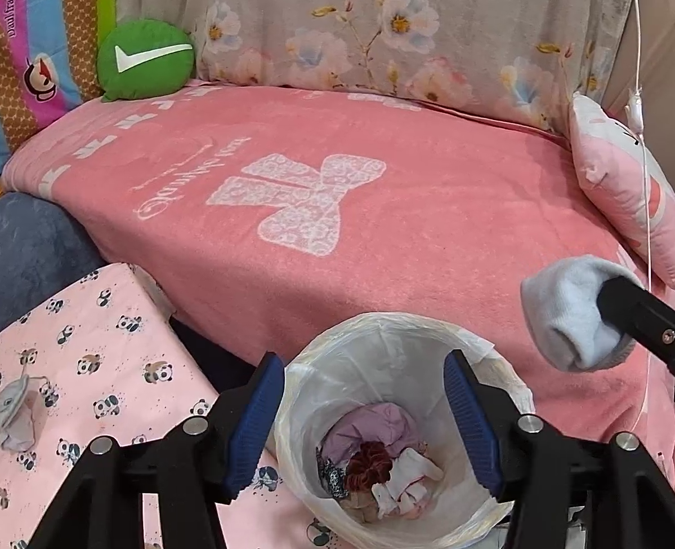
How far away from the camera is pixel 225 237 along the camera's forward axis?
0.425m

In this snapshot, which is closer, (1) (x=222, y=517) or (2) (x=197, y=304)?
(1) (x=222, y=517)

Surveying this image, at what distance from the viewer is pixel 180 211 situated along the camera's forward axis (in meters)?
0.458

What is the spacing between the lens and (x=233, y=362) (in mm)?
573

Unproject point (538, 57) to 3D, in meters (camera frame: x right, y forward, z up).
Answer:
(0.476, 0.612, 0.529)

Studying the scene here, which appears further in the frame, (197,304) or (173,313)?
(173,313)

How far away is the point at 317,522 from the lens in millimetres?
236

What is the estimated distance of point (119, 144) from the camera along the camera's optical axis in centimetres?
63.0

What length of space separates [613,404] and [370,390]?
0.334 meters

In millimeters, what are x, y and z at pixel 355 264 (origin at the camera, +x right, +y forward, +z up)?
(21, 406, 12)

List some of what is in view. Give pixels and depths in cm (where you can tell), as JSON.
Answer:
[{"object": "bin", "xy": [476, 350], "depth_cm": 34.0}, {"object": "pink blanket", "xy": [414, 215], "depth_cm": 48.2}, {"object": "pale blue sock", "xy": [566, 319]}, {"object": "dark red scrunchie", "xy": [370, 466], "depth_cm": 41.8}, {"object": "panda-print cloth", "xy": [76, 328], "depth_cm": 35.4}]

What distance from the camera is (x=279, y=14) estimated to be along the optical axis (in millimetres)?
751

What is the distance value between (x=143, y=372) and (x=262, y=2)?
948mm

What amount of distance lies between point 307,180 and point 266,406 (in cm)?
46.7

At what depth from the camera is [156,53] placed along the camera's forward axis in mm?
841

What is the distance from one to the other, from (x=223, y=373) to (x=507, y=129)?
86.3 cm

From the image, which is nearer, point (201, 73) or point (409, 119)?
point (409, 119)

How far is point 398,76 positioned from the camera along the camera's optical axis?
801 mm
